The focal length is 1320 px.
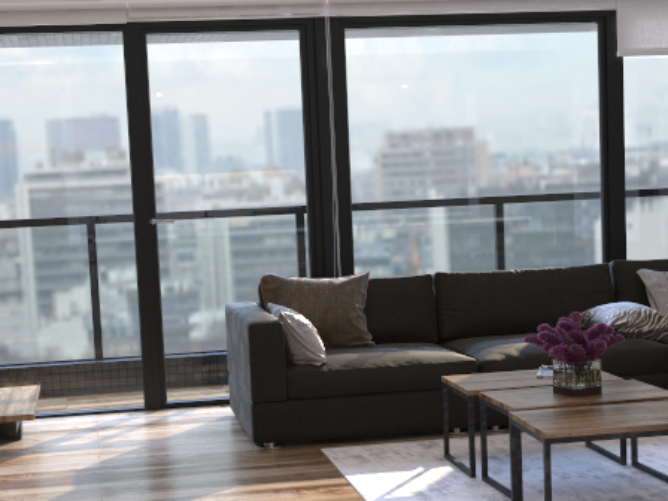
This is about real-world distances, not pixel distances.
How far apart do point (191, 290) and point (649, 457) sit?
2.73 m

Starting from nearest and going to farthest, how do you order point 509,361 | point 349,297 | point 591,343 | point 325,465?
point 591,343
point 325,465
point 509,361
point 349,297

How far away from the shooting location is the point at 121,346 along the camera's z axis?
703 centimetres

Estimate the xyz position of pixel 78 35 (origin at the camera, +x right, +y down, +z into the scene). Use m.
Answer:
(-1.33, -1.12, 6.91)

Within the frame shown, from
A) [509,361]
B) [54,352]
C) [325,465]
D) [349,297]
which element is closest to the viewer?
[325,465]

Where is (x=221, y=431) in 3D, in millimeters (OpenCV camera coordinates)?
(-547, 880, 6377)

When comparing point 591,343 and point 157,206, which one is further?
point 157,206

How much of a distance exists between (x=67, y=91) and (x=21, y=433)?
180cm

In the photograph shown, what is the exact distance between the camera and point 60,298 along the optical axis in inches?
274

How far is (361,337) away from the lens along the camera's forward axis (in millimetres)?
6464

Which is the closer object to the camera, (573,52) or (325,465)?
(325,465)

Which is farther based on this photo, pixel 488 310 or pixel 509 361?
pixel 488 310

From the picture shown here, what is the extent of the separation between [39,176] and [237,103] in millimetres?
1114

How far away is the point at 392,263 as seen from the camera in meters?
7.30

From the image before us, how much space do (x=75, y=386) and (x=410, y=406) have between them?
78.3 inches

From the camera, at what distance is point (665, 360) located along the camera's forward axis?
6217mm

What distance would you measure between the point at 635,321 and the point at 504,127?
4.97 ft

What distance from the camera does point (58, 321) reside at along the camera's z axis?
274 inches

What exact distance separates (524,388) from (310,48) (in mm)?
2677

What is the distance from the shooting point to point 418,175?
7.30 meters

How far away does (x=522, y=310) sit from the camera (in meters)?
6.79

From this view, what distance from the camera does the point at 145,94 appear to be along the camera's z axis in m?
6.98

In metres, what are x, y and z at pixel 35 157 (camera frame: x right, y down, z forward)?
(-1.56, -0.48, 6.90)
